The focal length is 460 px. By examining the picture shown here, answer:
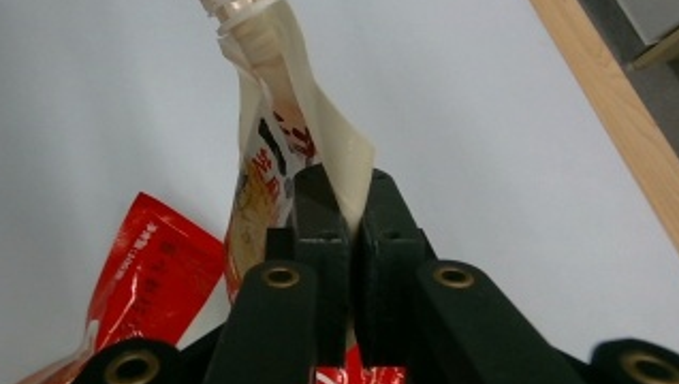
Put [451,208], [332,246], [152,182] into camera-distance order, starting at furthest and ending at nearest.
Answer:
1. [451,208]
2. [152,182]
3. [332,246]

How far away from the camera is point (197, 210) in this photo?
0.289m

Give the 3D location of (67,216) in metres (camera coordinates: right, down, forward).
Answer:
(-0.164, 0.015, 0.265)

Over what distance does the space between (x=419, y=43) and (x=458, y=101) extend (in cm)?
6.0

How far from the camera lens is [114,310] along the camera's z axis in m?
0.233

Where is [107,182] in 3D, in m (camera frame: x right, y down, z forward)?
(-0.146, -0.006, 0.279)

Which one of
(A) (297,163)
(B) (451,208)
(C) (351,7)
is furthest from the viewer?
(C) (351,7)

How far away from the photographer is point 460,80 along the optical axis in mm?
391

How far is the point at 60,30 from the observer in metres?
0.305

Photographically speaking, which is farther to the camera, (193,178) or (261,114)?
(193,178)

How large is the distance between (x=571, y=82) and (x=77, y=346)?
0.433 m

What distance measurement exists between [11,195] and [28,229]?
0.025 metres

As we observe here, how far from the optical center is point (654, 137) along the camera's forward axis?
0.458m

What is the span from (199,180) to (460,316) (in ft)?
0.843

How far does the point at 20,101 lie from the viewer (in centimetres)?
28.0

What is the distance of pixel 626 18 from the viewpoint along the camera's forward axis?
1.381 m

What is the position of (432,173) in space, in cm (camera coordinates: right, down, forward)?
(6.8, -1.4, 35.0)

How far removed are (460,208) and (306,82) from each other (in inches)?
10.74

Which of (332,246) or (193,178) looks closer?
(332,246)

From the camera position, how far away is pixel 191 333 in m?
0.249

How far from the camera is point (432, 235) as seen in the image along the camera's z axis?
0.331 meters

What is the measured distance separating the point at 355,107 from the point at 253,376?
31.2 centimetres

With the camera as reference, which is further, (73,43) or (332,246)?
(73,43)
